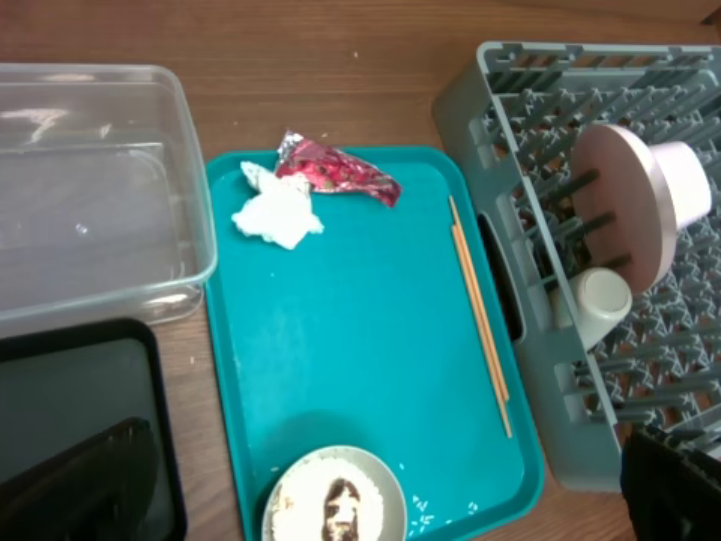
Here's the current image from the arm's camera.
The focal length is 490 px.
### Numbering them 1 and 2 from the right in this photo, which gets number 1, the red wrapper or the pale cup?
the pale cup

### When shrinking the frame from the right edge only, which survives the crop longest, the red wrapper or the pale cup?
the red wrapper

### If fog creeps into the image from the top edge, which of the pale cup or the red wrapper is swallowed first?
the red wrapper

